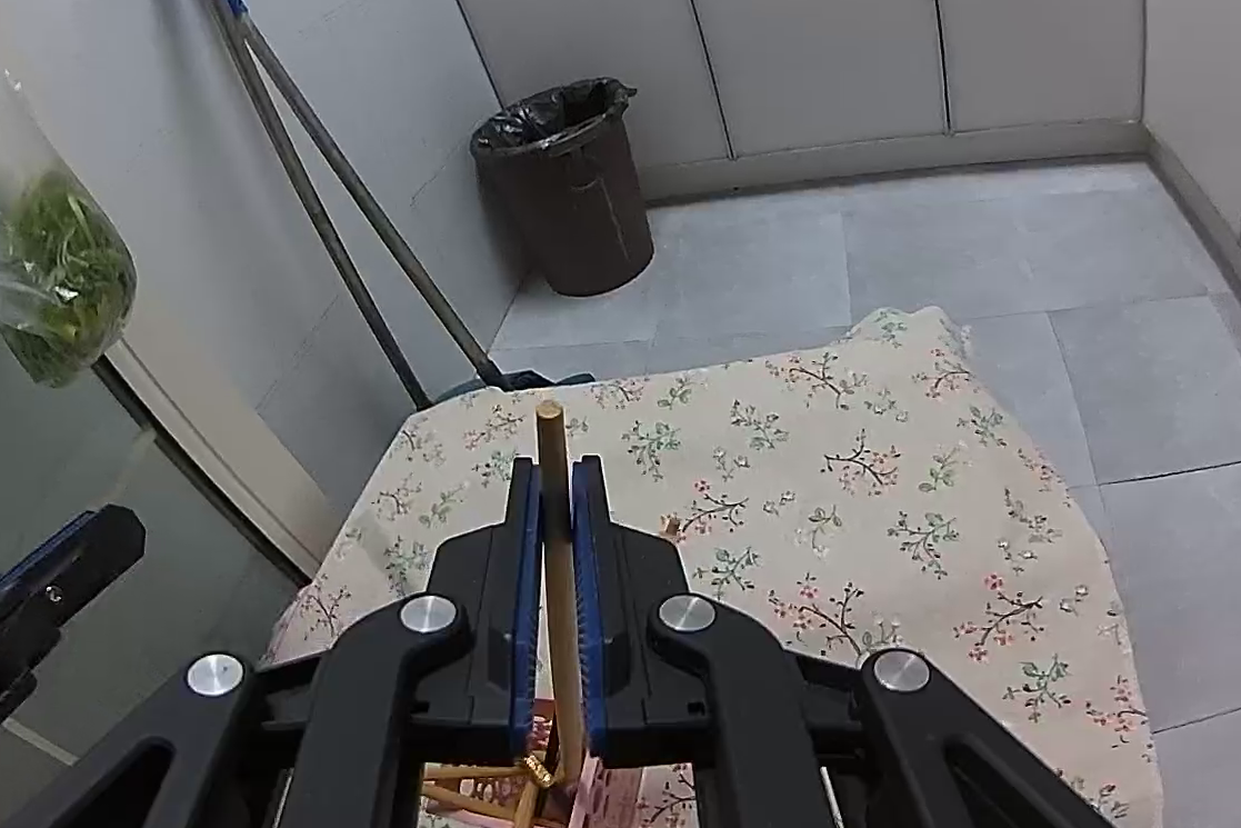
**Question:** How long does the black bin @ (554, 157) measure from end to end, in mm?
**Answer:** 369

